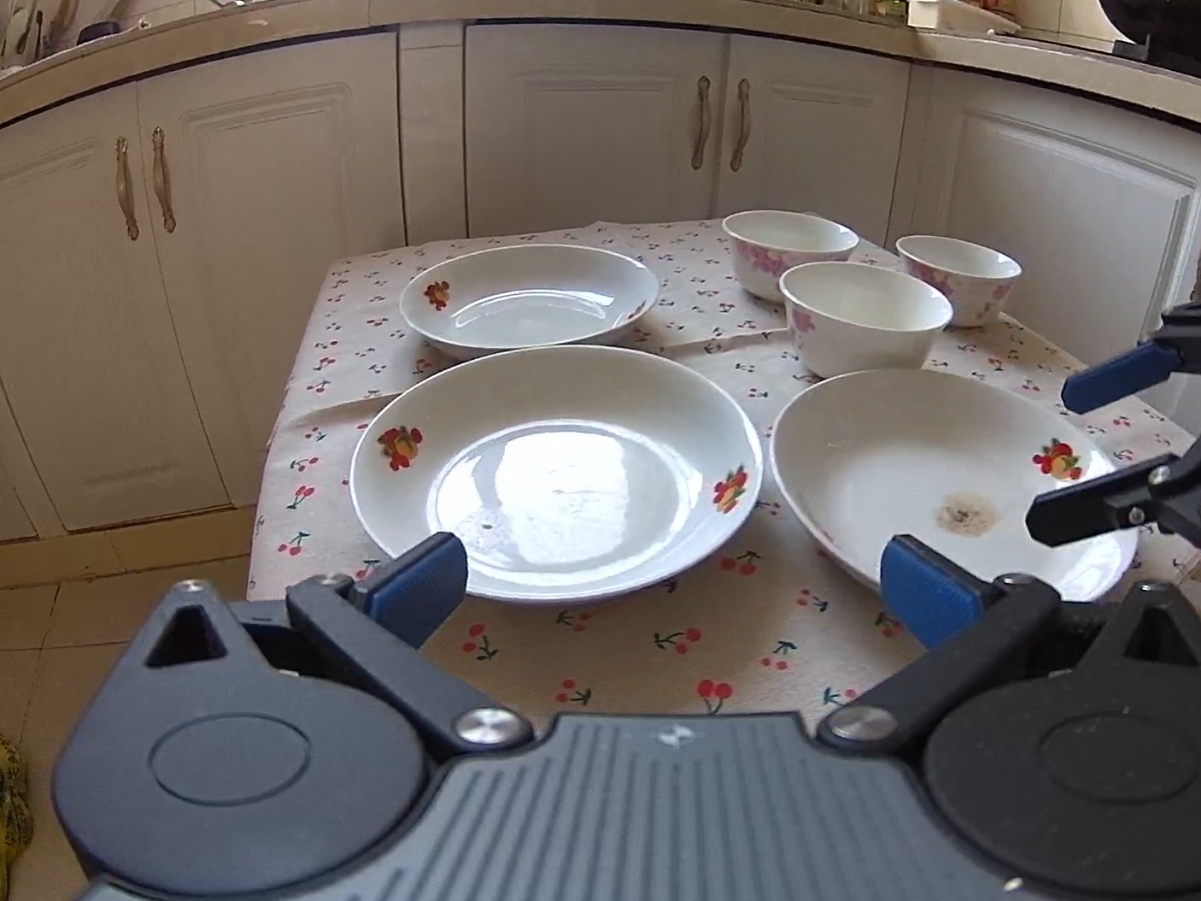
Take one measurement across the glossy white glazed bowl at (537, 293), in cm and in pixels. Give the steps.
Physical span ≈ 17.8 cm
Edges: (402, 313), (656, 279)
Span in pixels = √((656 - 402)² + (313 - 279)²) = 256 px
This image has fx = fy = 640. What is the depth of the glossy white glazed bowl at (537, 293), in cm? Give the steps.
Distance from the camera = focal length × physical span / span in pixels = 640 × 17.8 / 256 = 44.5 cm
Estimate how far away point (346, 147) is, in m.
0.697
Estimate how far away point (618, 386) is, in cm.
33.8
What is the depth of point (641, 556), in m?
0.249
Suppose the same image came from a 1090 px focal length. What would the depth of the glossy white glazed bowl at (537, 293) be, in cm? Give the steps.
Distance from the camera = focal length × physical span / span in pixels = 1090 × 17.8 / 256 = 75.8 cm
